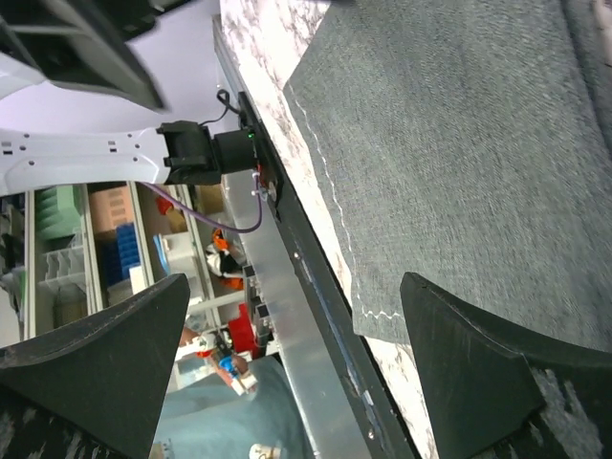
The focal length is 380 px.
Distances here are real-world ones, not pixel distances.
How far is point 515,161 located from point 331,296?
31.7 centimetres

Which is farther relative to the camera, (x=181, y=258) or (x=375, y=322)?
(x=181, y=258)

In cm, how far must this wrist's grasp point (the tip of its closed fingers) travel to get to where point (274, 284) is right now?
62.9

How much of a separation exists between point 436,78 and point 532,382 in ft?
0.53

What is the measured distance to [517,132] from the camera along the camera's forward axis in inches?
6.01

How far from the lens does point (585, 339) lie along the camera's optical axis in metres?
0.15

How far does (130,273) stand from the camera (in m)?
2.33

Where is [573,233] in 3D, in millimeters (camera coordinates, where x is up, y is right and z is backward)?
(-1, 101, -142)

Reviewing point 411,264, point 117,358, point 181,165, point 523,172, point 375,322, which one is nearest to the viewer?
point 117,358

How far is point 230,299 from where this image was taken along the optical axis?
87.75 inches

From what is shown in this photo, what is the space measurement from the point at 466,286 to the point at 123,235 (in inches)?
103.08

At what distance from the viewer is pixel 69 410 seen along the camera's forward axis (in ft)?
0.25

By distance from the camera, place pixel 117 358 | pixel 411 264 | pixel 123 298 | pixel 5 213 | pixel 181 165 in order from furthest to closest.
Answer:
pixel 5 213 > pixel 123 298 > pixel 181 165 > pixel 411 264 > pixel 117 358

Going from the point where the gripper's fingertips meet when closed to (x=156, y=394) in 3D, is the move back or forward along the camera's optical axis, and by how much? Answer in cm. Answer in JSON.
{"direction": "back", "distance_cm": 3.1}

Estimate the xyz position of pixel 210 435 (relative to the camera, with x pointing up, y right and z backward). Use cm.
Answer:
(-51.1, -24.5, -93.2)

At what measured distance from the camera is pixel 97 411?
85 millimetres

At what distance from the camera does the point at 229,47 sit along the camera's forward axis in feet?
2.05

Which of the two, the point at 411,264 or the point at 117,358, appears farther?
the point at 411,264

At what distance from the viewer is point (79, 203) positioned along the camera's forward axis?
8.119 ft

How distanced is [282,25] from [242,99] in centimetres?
24.3

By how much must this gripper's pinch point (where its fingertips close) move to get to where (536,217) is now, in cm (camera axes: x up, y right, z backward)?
(2.5, 10.1, -0.6)

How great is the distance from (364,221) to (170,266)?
2.25 metres

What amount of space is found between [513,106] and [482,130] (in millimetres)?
18

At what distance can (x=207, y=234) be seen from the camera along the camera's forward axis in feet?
8.37

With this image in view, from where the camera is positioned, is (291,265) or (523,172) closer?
(523,172)

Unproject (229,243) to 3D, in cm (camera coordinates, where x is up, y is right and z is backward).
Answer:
(-7.4, -49.2, -235.1)

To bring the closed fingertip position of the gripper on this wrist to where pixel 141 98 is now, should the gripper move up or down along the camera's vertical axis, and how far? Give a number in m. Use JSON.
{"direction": "up", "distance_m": 0.067}
